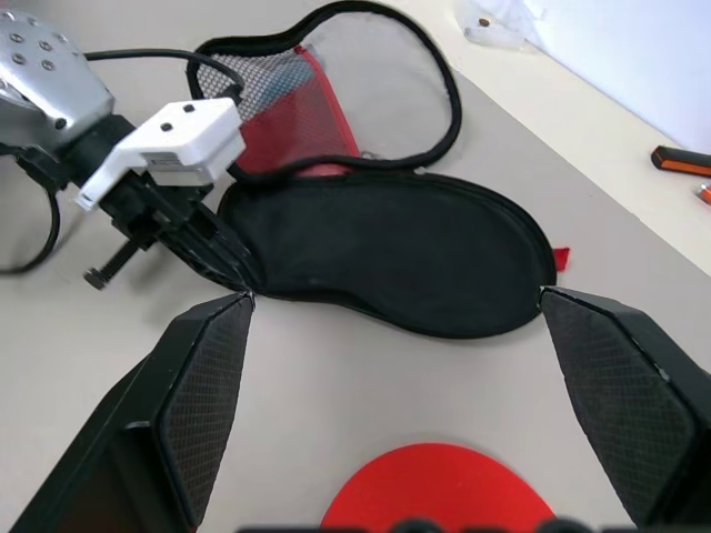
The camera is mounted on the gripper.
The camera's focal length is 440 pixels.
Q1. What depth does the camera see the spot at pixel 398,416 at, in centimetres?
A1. Depth: 25.4 centimetres.

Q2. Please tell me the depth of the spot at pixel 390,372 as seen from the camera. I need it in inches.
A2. About 10.7 inches from the camera.

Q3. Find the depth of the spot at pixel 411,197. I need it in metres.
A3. 0.355 metres, roughly.

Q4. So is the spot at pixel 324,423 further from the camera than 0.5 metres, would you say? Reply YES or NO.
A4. NO

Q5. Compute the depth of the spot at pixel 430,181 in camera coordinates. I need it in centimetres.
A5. About 36.5 centimetres from the camera.

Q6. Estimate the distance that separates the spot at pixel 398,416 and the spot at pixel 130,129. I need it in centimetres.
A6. Somewhere around 22.2 centimetres.

